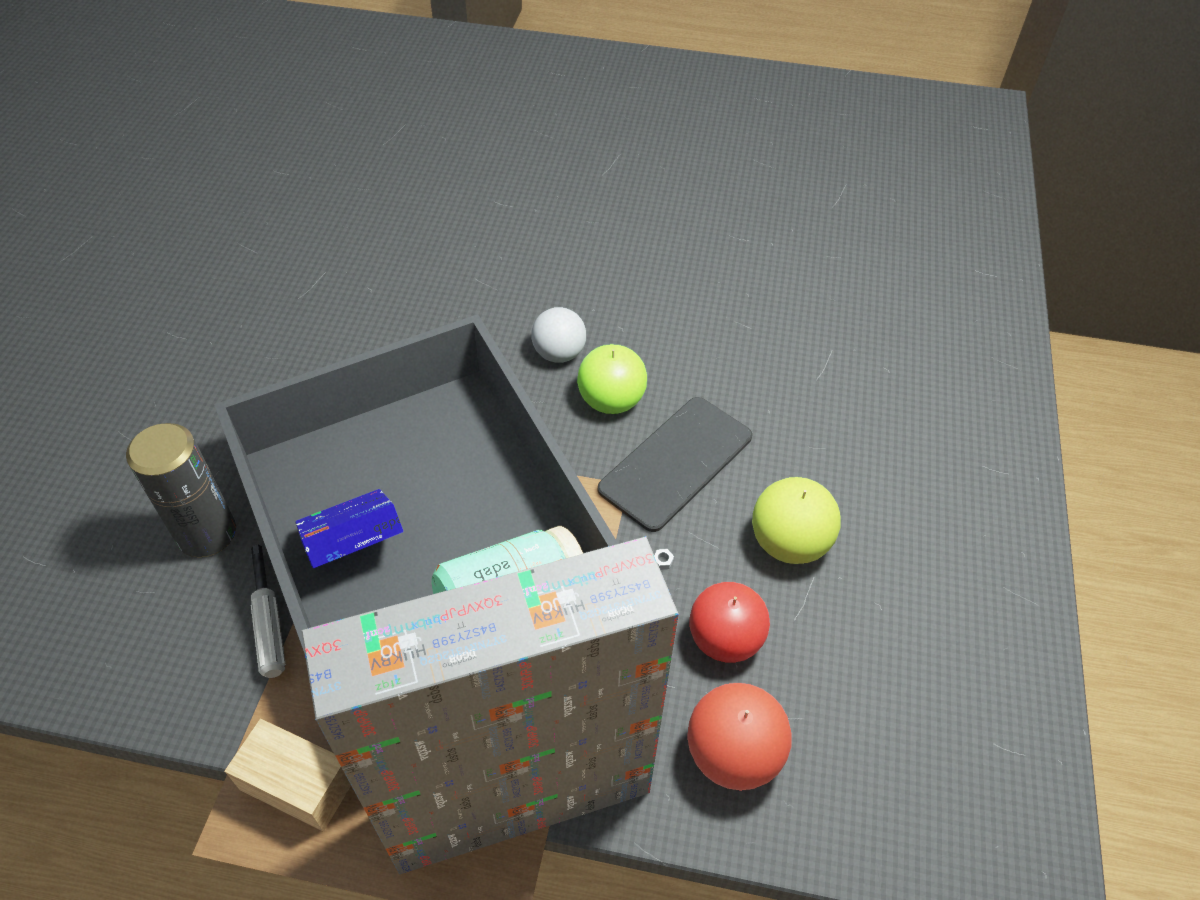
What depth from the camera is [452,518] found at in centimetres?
92.6

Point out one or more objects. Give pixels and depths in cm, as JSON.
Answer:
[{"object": "box", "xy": [499, 701], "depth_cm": 55.8}]

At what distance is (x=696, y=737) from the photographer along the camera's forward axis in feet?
2.463

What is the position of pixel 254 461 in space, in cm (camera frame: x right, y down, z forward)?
(-33.2, 1.1, 96.2)

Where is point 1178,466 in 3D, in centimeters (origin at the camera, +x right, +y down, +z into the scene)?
(100.5, 2.9, 173.8)

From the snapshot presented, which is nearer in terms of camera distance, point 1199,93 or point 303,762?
point 303,762

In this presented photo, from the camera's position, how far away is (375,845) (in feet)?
2.463

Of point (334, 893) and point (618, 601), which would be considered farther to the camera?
point (334, 893)

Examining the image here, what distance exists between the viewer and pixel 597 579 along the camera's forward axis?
1.824ft

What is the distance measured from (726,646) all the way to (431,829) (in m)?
0.269

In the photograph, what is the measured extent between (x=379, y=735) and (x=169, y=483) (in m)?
0.372

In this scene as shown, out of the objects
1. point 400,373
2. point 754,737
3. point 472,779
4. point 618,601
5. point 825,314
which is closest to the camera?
point 618,601

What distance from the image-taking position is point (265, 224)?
1.175m

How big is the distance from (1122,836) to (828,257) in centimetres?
89.1

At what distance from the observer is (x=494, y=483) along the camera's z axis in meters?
0.950

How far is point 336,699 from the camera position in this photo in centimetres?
51.1

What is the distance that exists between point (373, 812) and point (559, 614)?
0.201 m

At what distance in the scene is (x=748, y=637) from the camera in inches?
31.68
